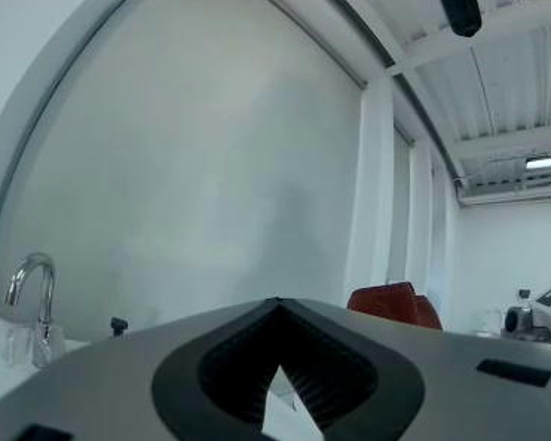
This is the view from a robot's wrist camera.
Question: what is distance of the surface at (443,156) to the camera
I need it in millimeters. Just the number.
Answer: 2564

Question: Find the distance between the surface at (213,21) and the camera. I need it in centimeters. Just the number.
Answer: 76.1

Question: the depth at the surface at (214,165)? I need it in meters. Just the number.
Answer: 0.796

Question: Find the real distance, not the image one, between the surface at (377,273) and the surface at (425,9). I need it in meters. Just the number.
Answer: 1.894

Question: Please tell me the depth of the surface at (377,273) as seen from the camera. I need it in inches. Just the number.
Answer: 51.0

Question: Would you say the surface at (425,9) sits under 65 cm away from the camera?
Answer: No.

